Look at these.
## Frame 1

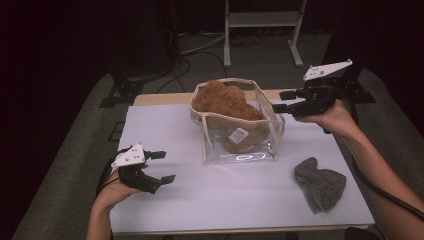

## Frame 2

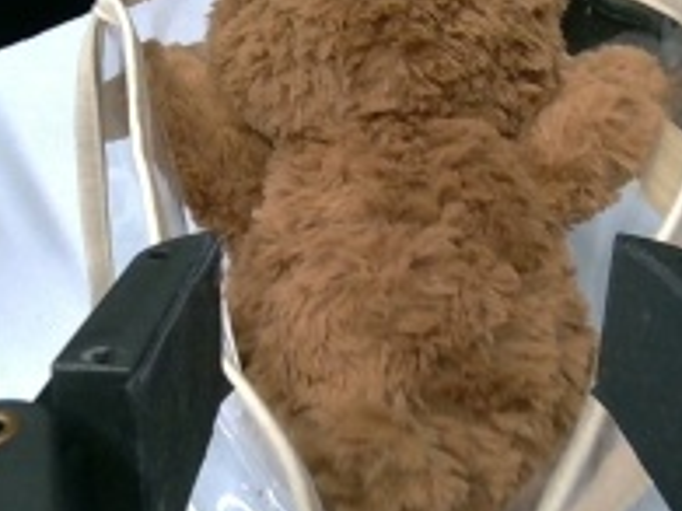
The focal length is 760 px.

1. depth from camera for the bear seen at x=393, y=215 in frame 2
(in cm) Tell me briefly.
Approximately 21.9 centimeters.
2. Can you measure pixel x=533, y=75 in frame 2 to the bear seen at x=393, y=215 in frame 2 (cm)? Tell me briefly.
About 6.5 centimeters apart.
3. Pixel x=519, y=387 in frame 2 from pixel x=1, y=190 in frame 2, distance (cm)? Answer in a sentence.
They're about 39.2 centimeters apart.
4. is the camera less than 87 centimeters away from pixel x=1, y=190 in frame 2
yes
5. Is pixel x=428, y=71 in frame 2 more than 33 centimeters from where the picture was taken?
no
